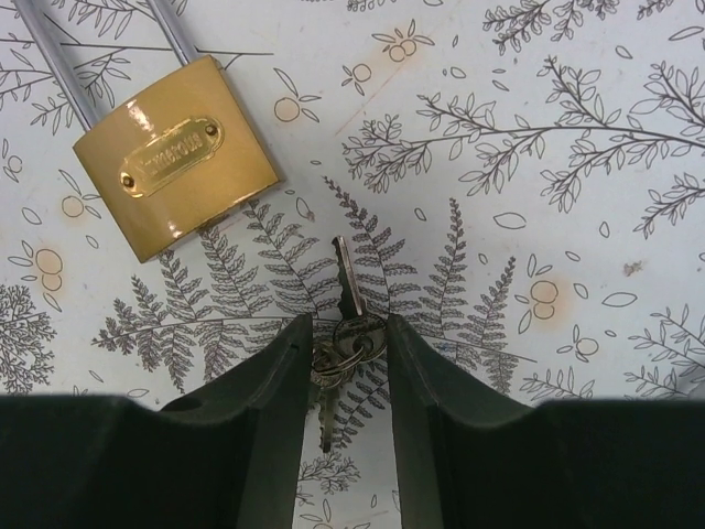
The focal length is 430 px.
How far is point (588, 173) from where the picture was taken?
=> The camera is separated from point (588, 173) by 13.8 centimetres.
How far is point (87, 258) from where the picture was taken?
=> From the lens, point (87, 258) is about 16.1 centimetres away.
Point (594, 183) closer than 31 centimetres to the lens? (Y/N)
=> Y
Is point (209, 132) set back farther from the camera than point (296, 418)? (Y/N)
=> Y
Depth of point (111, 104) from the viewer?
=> The estimated depth of point (111, 104) from the camera is 15.1 centimetres.
